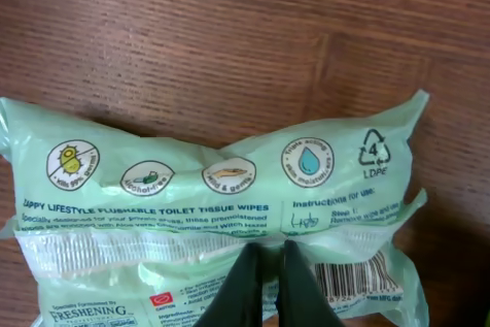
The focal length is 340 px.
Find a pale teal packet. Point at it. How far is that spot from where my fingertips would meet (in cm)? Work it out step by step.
Where the fingertips would meet: at (269, 260), depth ≈ 9.5 cm
Pale teal packet: at (309, 177), depth ≈ 9.1 cm
Ahead = object depth − fingertip depth = 9.1 − 9.5 = -0.4 cm
Right of the fingertips ≈ 1.1 cm
Down from the fingertips ≈ -2.4 cm
Total distance = √(ahead² + right² + down²) = √((-0.4)² + 1.1² + (-2.4)²) = 2.7 cm
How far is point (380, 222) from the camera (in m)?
0.099
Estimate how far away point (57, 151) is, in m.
0.088
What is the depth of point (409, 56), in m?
0.119
